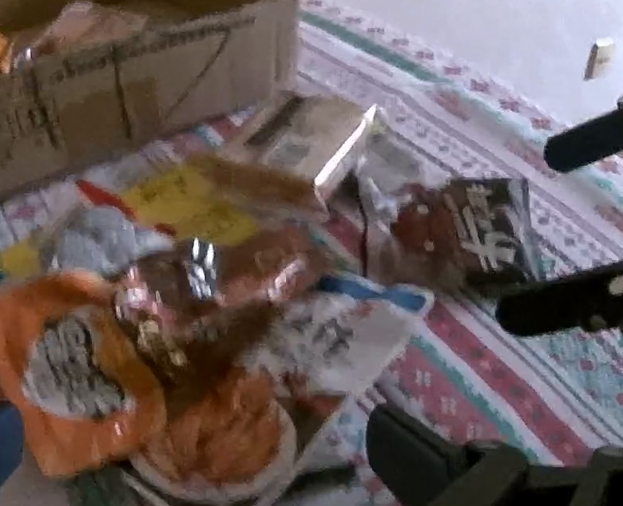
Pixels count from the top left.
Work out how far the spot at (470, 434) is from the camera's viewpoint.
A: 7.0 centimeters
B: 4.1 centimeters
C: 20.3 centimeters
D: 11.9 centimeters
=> C
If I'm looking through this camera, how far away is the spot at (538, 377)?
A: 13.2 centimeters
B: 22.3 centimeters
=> B
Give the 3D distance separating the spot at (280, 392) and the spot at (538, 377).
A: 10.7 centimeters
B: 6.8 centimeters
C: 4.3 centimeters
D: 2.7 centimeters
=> A
